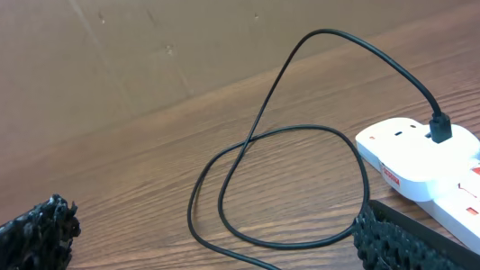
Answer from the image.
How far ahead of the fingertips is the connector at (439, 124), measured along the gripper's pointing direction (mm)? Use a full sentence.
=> The axial distance from the jaws to the connector at (439, 124) is 130 mm.
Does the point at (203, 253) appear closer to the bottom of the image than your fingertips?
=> Yes.
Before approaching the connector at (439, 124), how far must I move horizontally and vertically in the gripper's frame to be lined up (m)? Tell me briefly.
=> It's 0.172 m to the right and 0.036 m down.
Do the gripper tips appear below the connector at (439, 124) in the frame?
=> Yes.
